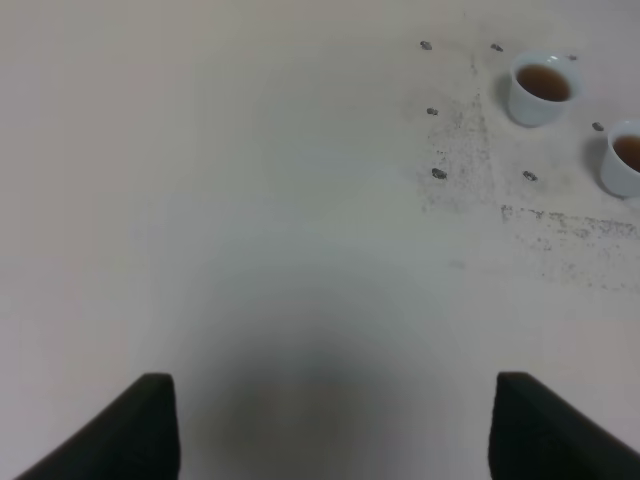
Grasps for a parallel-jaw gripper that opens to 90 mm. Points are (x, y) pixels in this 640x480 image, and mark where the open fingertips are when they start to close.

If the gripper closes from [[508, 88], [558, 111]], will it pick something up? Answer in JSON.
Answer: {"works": false, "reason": "too_narrow"}

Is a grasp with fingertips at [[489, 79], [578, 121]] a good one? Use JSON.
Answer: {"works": true}

